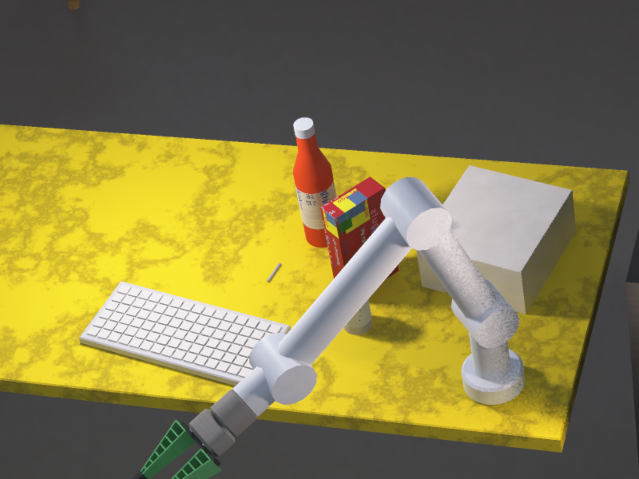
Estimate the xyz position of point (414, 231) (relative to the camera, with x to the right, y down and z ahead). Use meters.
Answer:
(0.126, -0.011, 3.055)

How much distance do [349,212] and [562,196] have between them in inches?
13.17

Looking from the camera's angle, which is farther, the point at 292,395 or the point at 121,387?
the point at 121,387

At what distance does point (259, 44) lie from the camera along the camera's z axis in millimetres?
5104

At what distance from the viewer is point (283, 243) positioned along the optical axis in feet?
11.978

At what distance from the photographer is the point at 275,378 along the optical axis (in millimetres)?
3145

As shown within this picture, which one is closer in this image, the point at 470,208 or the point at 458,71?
the point at 470,208

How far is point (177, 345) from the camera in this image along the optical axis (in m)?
3.496

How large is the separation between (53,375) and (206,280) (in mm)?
287

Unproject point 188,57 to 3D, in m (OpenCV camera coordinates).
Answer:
(-0.289, -0.400, 5.104)

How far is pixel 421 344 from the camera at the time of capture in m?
3.450

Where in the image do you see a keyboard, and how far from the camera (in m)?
(178, 333), 3.515 m

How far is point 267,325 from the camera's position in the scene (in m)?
3.500

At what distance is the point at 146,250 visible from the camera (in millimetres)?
3685

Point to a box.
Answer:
[508, 231]

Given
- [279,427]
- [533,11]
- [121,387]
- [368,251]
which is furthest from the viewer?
[533,11]

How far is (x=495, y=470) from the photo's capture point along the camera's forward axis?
162.16 inches

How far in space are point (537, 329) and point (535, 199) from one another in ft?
0.678

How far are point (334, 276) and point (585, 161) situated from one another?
1.269 m
